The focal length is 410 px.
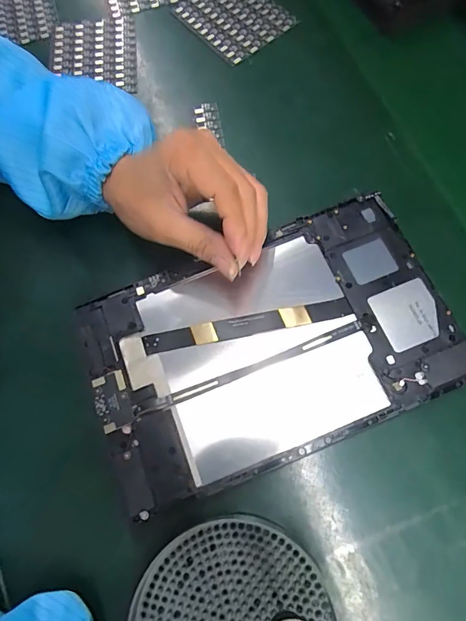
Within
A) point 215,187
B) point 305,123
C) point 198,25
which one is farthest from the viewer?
point 198,25

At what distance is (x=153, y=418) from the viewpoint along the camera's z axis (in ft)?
0.885

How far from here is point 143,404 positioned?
273mm

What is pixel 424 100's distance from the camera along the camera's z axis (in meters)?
0.358

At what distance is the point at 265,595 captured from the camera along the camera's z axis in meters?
0.242

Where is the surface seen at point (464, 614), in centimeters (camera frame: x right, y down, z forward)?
(13.0, 17.0, 23.2)

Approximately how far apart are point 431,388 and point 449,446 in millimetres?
38

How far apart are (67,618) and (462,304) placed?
0.318 m

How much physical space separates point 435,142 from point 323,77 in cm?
11.6

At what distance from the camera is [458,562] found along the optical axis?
0.793ft

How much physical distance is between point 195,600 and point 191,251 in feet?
0.686

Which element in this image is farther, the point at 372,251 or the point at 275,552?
the point at 372,251

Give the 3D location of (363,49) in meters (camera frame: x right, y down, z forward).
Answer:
(0.125, -0.249, 0.380)

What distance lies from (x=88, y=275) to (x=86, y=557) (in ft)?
0.644

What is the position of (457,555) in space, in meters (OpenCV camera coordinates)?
(0.133, 0.144, 0.243)

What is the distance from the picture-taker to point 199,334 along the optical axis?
0.939 feet

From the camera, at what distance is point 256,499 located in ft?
0.851

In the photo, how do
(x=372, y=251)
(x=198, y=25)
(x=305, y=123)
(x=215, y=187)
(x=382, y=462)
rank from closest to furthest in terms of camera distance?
(x=215, y=187)
(x=382, y=462)
(x=372, y=251)
(x=305, y=123)
(x=198, y=25)

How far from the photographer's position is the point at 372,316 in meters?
0.280

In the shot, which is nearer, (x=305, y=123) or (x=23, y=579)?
(x=23, y=579)

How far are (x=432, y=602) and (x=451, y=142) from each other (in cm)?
34.1

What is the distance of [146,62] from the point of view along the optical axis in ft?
1.319
